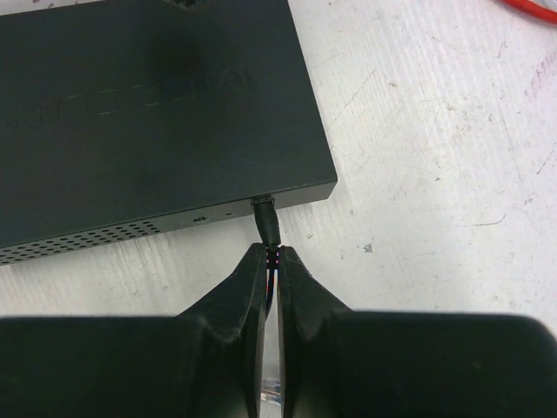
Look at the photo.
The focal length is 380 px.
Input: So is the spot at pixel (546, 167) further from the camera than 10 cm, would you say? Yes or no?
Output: Yes.
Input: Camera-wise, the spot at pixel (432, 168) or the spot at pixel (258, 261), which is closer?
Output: The spot at pixel (258, 261).
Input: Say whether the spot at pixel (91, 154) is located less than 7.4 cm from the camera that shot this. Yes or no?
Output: No.
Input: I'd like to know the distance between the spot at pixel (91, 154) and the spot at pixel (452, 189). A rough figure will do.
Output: 17 cm.
